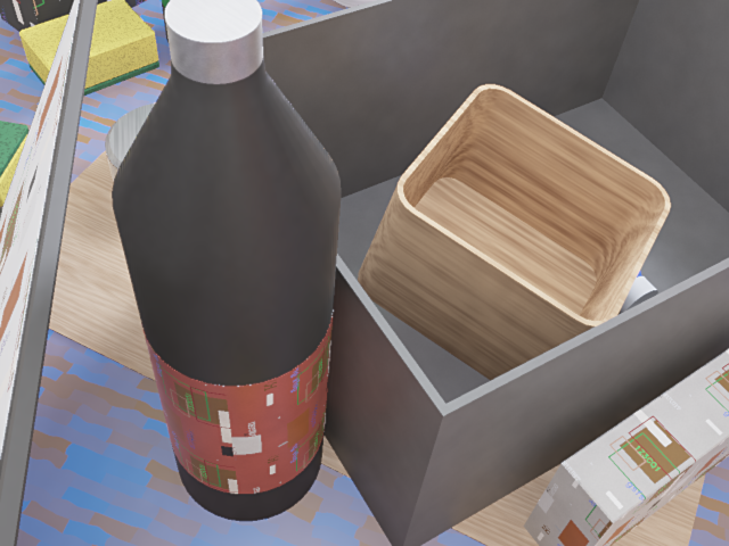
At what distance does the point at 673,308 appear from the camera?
0.399 metres

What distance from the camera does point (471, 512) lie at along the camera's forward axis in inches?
18.91

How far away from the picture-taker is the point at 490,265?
1.384ft

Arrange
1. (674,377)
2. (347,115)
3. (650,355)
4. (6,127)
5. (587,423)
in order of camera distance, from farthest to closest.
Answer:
1. (6,127)
2. (347,115)
3. (674,377)
4. (587,423)
5. (650,355)

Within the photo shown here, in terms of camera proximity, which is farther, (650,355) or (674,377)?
(674,377)

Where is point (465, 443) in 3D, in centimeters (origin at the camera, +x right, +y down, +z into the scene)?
(4.6, 7.8, 37.7)

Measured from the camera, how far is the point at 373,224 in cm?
62.0

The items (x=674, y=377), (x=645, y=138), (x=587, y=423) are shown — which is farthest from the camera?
(x=645, y=138)

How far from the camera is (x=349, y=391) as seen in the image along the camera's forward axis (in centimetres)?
43.5

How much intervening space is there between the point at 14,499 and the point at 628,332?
270 mm

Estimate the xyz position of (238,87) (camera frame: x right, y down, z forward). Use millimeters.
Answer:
(-41, -60, 265)

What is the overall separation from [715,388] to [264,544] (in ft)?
0.874

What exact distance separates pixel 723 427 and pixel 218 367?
272 millimetres

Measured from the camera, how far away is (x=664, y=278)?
1.995 feet

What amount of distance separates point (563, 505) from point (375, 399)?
0.121 metres

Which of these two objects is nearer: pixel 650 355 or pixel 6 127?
pixel 650 355

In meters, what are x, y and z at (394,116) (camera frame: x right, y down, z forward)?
(0.022, -0.114, 0.597)

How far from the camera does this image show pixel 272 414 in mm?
382

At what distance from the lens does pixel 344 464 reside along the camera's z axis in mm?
497

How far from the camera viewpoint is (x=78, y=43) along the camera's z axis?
1.331ft

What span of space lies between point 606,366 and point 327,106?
0.845 feet

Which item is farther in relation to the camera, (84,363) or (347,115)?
(347,115)

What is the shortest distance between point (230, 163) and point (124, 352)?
299 mm
